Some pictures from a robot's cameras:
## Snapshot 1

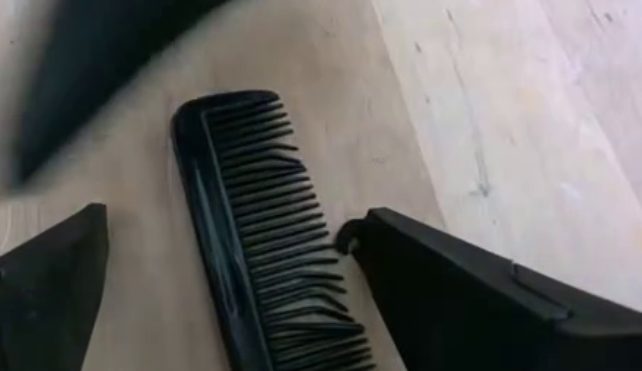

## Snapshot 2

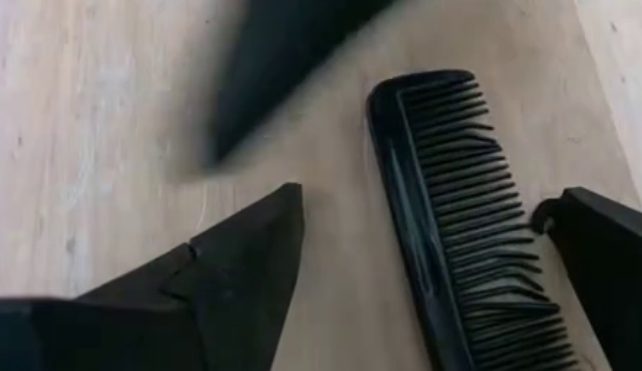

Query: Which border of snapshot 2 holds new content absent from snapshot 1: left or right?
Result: left
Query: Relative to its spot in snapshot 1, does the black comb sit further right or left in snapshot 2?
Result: right
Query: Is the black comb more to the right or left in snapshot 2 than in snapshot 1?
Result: right
